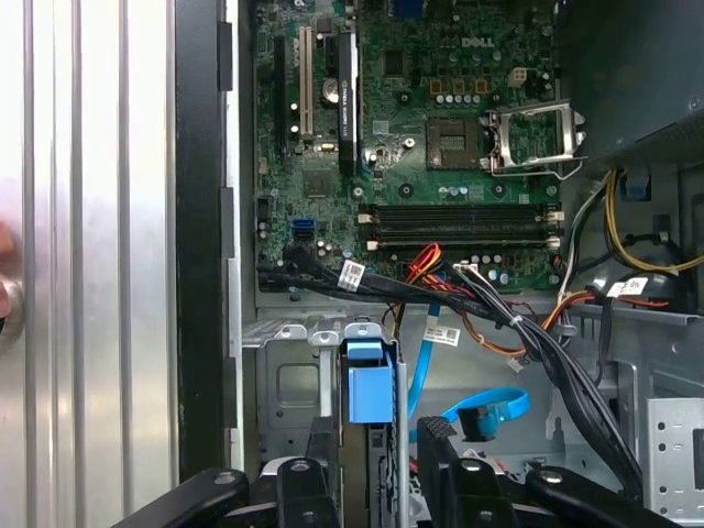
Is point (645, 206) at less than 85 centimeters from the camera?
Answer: yes
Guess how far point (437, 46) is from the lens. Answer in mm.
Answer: 354 millimeters
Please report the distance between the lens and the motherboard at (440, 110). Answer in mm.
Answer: 352 millimeters
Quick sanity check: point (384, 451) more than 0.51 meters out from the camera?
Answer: no
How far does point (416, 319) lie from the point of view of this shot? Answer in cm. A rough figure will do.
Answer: 36 centimeters
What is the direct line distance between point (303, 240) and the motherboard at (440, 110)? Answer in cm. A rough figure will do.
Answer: 15 centimeters
